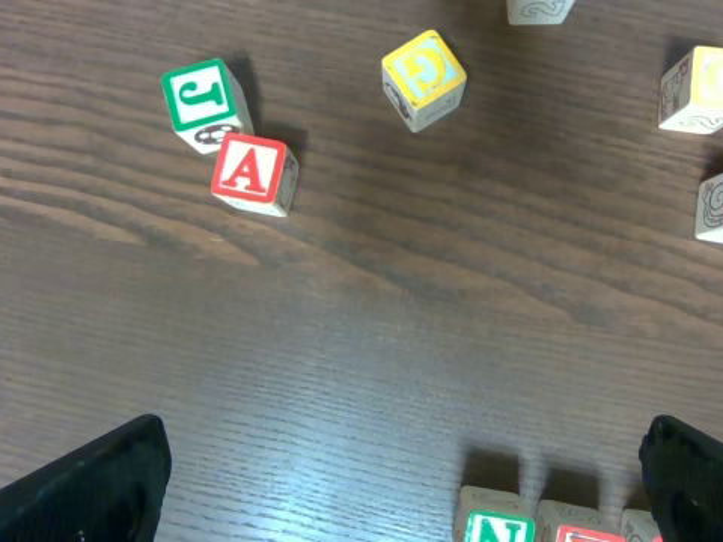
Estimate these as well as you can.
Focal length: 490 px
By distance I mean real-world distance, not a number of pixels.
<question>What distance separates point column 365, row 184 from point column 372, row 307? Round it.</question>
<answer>about 6 cm</answer>
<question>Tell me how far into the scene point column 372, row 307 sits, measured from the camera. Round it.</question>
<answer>about 25 cm</answer>
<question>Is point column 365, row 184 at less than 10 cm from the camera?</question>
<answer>no</answer>
